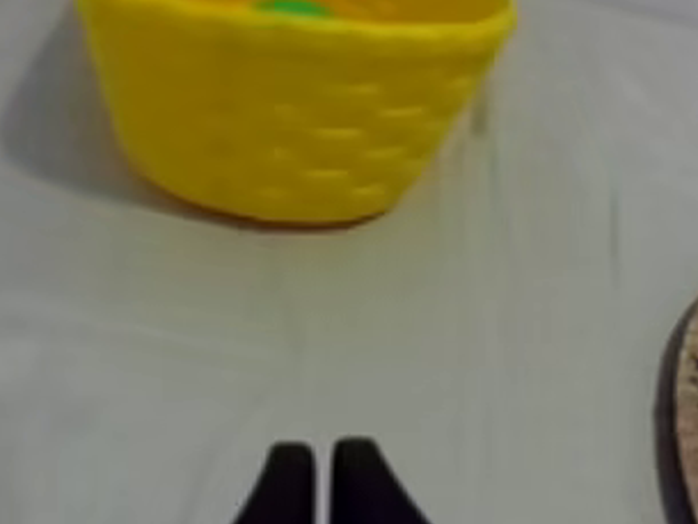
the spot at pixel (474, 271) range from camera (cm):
43.1
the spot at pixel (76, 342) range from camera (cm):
35.7
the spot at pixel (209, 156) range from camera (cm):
38.4
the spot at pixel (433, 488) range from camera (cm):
33.0
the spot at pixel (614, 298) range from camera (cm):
42.9
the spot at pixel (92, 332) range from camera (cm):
36.2
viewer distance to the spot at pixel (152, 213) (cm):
42.1
